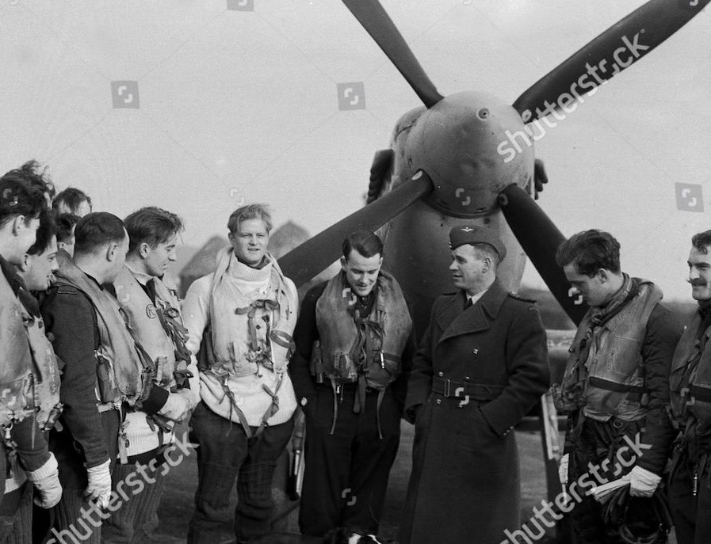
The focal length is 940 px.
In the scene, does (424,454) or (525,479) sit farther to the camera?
(525,479)

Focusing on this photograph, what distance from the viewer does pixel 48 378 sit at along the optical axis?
3.09m

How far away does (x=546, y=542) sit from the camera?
6177mm

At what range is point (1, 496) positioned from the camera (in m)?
2.90

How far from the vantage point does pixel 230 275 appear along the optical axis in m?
4.56

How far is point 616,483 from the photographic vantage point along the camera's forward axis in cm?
374

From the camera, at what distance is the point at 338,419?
4.68m

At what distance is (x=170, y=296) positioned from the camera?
13.9 feet

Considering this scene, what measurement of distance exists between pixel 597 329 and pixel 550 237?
2.59 meters

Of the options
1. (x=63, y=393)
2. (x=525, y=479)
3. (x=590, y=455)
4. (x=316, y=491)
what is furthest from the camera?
(x=525, y=479)

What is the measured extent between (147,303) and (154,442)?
1.91 ft

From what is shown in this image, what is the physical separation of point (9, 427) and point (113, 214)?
1.06 metres

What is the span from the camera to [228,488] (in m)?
4.39

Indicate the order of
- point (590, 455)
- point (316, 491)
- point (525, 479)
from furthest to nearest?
point (525, 479)
point (316, 491)
point (590, 455)

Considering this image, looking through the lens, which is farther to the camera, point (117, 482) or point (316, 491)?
point (316, 491)

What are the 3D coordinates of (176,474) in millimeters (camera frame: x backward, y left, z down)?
(-8130, 1555, 1762)

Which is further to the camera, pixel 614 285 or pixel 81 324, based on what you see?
pixel 614 285

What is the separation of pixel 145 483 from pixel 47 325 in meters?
0.90

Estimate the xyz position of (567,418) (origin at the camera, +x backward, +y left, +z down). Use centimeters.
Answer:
(-410, -93, 64)

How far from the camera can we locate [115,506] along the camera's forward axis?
3.75 m

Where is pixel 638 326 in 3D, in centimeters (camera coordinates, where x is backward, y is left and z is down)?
(-391, -117, 23)

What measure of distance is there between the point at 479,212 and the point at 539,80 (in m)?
1.20

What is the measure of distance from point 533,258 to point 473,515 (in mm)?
2905
